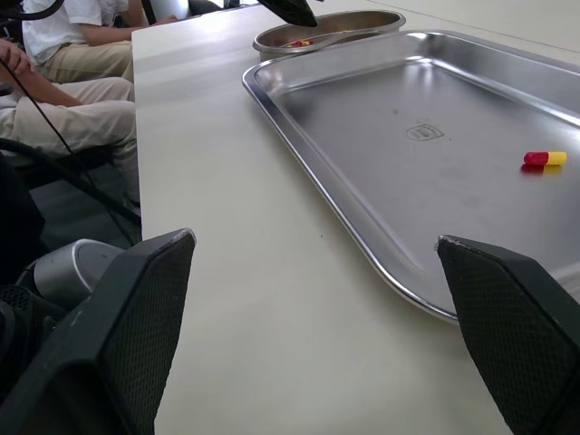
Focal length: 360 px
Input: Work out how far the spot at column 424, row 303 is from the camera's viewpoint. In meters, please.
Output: It's 0.116 meters away.
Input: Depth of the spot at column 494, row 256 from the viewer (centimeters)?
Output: Maybe 7.7 centimeters.
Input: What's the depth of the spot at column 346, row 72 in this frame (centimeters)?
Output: Approximately 33.6 centimeters.
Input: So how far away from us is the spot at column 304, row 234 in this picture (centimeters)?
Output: Roughly 17.6 centimeters.
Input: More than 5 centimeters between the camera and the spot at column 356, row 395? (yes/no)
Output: Yes.
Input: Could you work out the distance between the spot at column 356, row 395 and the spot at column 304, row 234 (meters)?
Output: My estimate is 0.081 meters.
